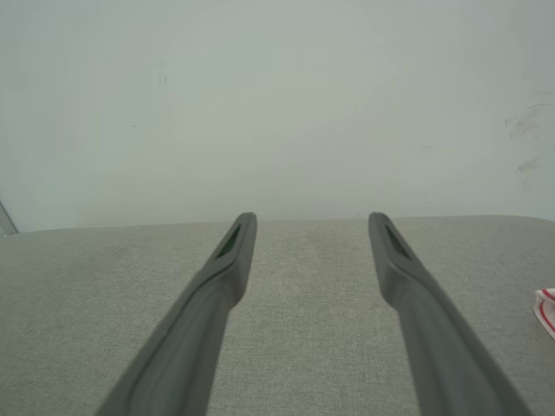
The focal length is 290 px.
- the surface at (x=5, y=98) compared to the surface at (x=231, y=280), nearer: The surface at (x=231, y=280)
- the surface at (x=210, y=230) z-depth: 49.7 cm
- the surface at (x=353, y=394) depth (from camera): 20.5 cm
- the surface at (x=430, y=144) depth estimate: 54.7 cm
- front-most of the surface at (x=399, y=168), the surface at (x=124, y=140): The surface at (x=399, y=168)
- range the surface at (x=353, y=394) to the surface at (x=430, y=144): 50.6 cm
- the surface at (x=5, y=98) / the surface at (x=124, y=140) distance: 33.2 cm
